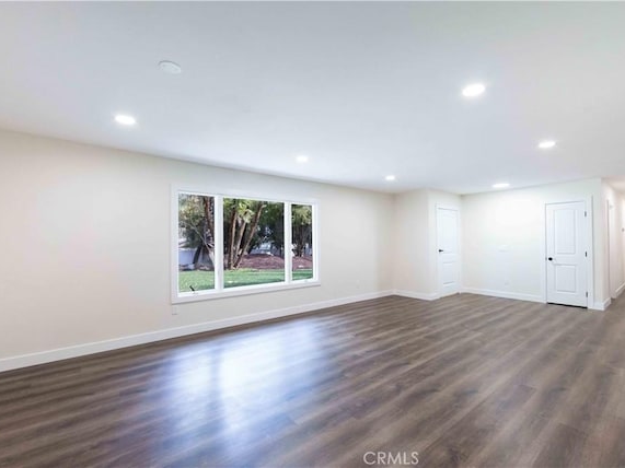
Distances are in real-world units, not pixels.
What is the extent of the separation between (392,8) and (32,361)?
467 cm

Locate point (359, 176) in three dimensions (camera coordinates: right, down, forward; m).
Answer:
(0.87, -1.06, 5.38)

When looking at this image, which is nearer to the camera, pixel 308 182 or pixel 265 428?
pixel 265 428

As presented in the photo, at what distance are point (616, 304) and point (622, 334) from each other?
2.49 metres

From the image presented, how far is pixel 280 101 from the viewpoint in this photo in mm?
2515

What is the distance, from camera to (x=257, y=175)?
5.11 metres

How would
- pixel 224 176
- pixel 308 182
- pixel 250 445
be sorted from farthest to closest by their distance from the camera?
pixel 308 182 > pixel 224 176 > pixel 250 445

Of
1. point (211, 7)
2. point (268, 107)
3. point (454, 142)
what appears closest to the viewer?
point (211, 7)

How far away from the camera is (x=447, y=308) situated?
5604mm

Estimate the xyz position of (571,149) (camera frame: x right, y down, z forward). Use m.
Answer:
(3.35, -1.09, 3.69)

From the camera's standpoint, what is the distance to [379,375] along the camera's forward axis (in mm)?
2888

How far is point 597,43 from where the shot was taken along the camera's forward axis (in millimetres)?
1707

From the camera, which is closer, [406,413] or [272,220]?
[406,413]

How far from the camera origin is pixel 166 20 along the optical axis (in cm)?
162

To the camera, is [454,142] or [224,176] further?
[224,176]

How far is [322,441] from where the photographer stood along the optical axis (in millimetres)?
1960

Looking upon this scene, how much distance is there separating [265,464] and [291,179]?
176 inches

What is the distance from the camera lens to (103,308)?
12.2 feet

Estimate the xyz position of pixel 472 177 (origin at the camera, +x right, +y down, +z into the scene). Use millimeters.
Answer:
(2970, -1044, 5364)

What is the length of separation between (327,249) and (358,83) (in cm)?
409

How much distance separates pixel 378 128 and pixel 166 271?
11.0 ft

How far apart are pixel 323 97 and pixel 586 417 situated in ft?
10.5

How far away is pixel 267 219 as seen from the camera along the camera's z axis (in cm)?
545
